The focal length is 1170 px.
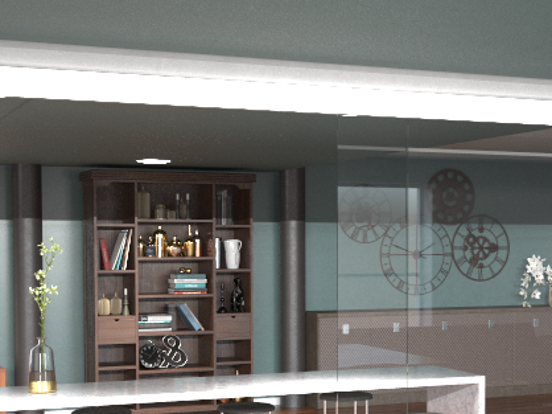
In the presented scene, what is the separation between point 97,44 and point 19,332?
235 inches

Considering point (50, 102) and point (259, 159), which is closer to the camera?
point (50, 102)

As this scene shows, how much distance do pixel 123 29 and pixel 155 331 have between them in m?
6.23

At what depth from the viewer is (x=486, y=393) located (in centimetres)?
435

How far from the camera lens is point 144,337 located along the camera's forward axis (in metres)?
9.80

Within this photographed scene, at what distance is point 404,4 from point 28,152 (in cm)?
557

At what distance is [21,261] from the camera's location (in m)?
9.33

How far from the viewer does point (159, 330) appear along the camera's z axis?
374 inches

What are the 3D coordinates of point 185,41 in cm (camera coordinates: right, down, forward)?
(-27, -50, 364)

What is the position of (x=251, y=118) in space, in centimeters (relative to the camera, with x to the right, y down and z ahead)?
(-12, -43, 583)

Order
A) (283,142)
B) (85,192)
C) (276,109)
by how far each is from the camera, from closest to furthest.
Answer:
(276,109), (283,142), (85,192)

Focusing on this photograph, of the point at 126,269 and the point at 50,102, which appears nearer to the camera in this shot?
the point at 50,102

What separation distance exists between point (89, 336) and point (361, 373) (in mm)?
5627

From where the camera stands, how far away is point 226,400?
965cm

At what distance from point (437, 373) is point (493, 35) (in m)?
1.40

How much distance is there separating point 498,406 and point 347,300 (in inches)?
29.5

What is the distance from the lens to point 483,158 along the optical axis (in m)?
4.37

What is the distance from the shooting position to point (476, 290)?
14.3ft

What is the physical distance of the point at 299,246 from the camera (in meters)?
10.1

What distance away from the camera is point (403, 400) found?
424 cm

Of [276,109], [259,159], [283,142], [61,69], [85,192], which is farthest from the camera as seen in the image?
[85,192]

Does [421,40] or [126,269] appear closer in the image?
[421,40]

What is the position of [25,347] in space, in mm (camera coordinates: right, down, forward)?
(-1942, 1098, 9306)
